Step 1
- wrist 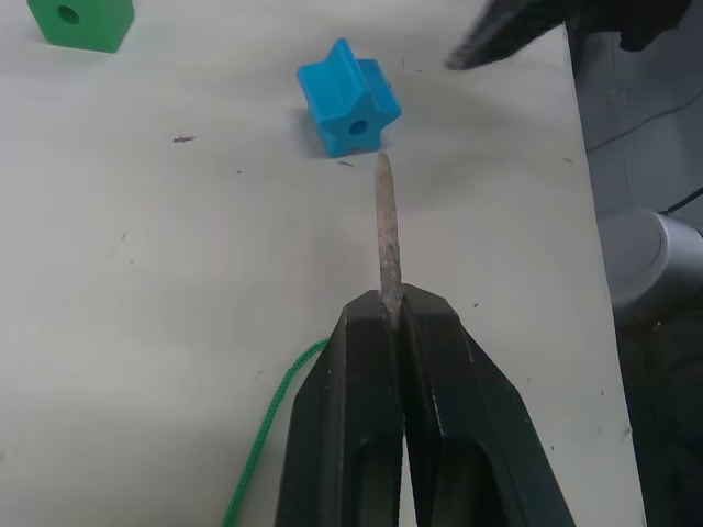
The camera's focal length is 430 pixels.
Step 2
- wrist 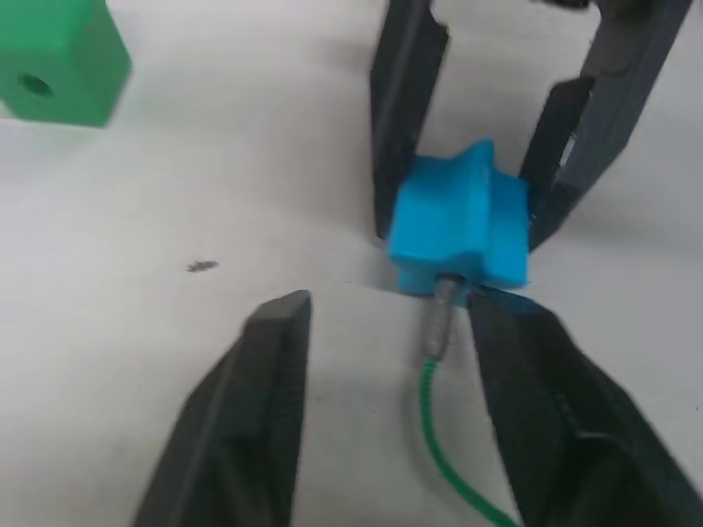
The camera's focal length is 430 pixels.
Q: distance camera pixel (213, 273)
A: approximately 11.3 centimeters
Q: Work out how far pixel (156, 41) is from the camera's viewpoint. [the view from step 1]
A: approximately 18.5 centimeters
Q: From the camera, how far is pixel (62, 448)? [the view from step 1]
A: approximately 10.6 centimeters
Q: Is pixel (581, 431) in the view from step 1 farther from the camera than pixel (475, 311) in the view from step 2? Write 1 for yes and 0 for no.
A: 1
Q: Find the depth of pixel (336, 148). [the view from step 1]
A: approximately 16.1 centimeters
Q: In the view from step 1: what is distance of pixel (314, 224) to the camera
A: approximately 15.0 centimeters
